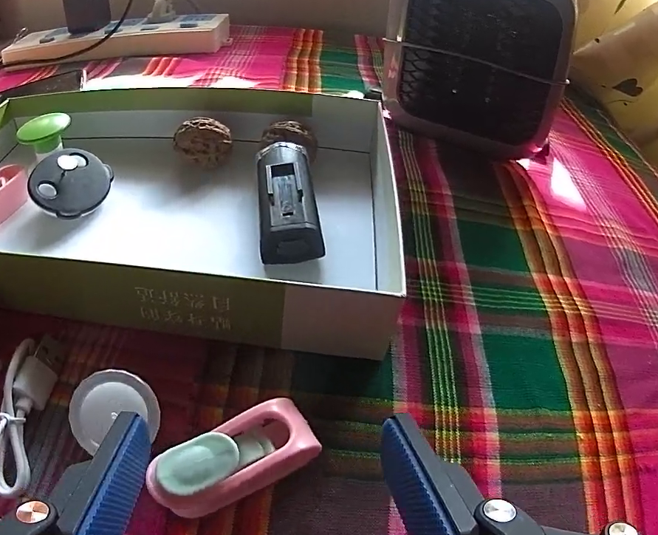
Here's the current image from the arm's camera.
Of point (560, 455) and point (650, 256), the shallower in depth is point (560, 455).
Depth-wise, of point (439, 480) and point (331, 496), the nearer is point (439, 480).
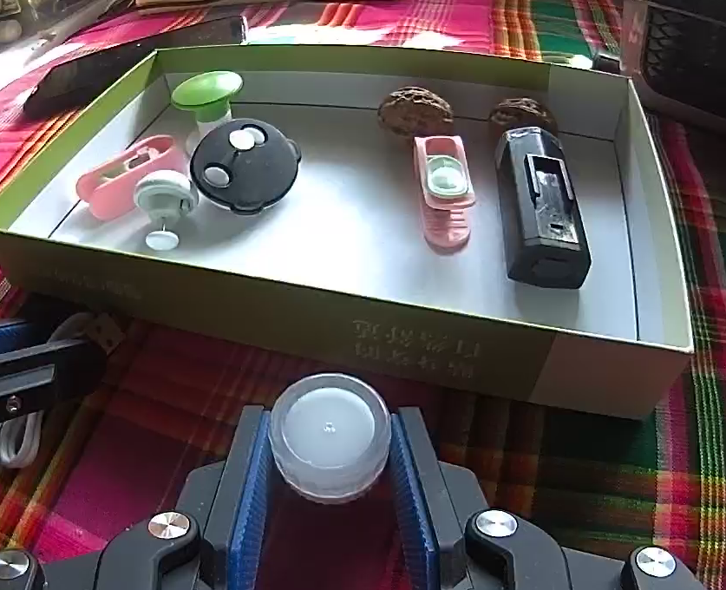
Of point (65, 371) and point (59, 271), the shallower in depth is point (65, 371).
Depth-wise, of point (655, 401) and point (456, 123), the nearer is point (655, 401).
